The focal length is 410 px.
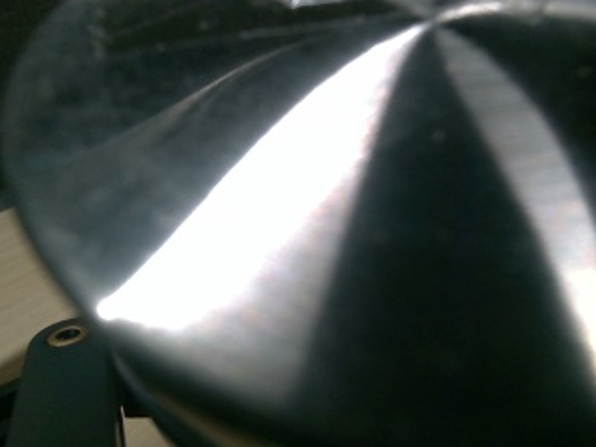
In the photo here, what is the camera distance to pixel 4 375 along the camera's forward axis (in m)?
0.278

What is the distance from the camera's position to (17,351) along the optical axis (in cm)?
29.0

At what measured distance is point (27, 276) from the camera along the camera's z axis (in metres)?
0.332

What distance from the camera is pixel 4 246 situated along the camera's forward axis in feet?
1.154
